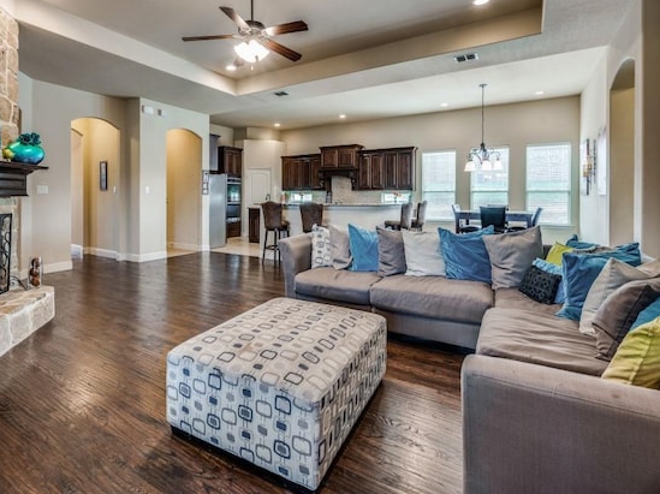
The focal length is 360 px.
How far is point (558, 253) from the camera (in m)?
2.80
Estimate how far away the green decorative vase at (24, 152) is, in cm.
333.6
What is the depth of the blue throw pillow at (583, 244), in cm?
285.9
